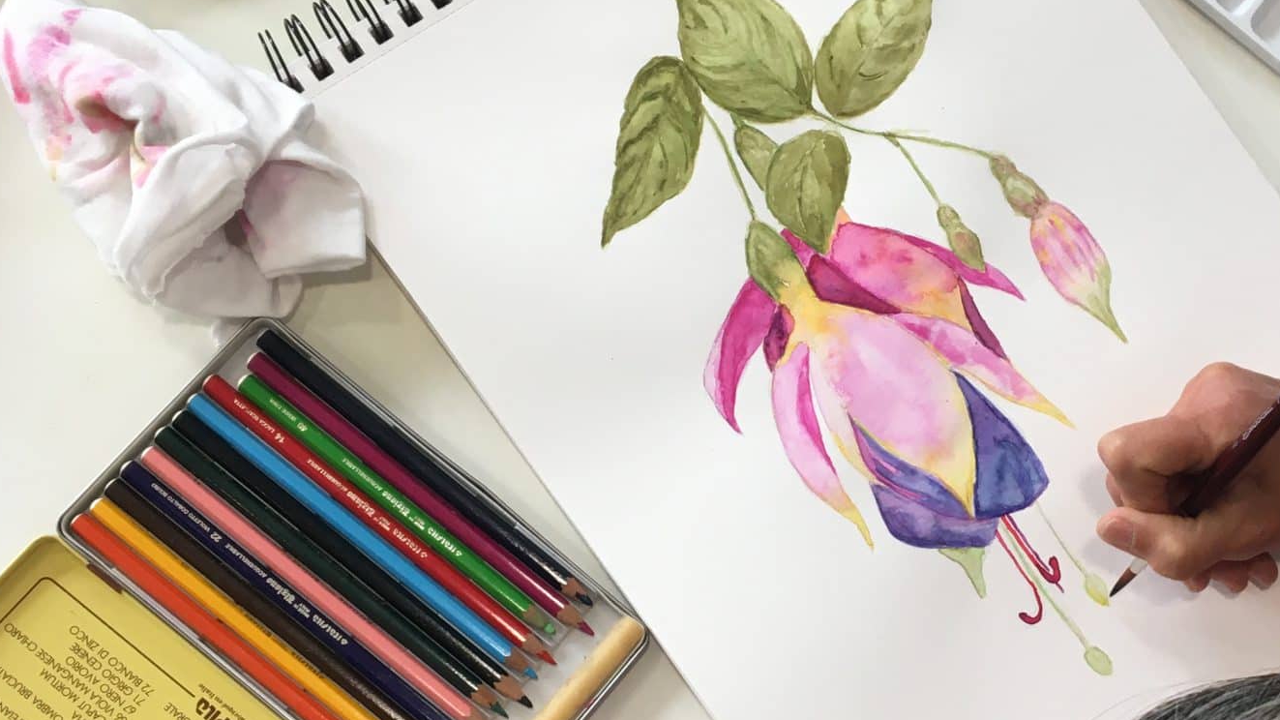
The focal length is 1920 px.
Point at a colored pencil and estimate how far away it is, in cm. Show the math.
Pixel: (330, 555)
Edge pixels: (168, 423), (503, 693)
Size in the image = sqrt((503 - 168)**2 + (693 - 423)**2) = 430 px
True size ~ 16.0 cm
Depth = focal length * true size / size in the image = 1920 * 16.0 / 430 = 71.4 cm
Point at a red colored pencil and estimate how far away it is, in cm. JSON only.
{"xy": [248, 661], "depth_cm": 71.4}
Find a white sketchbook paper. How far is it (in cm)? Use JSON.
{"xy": [870, 326], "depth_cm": 73.9}
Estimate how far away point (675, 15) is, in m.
0.745
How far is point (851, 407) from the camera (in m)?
0.733
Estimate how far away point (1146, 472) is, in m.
0.723
